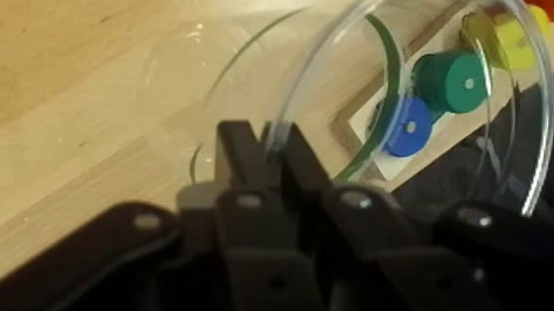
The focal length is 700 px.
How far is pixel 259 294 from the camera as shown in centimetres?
9.5

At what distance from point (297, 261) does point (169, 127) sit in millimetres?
258

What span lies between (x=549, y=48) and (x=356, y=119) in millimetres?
147

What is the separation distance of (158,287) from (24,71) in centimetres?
22.6

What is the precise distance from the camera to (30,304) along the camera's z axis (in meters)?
0.093

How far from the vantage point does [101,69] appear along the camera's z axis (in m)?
0.330

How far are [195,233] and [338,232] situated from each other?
0.98 inches

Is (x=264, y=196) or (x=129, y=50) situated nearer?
(x=264, y=196)

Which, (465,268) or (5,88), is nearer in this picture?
(465,268)

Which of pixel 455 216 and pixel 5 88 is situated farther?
pixel 5 88

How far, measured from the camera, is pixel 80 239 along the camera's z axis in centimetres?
11.0

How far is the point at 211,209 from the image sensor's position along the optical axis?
134 mm

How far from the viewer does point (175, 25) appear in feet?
1.136

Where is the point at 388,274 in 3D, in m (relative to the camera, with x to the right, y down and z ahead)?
(0.015, 0.017, 0.102)

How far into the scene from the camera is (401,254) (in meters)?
0.108

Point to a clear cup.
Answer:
(383, 80)

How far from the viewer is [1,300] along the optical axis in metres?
0.094

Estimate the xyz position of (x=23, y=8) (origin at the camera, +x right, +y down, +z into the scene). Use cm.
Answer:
(-11.7, -6.9, 30.7)
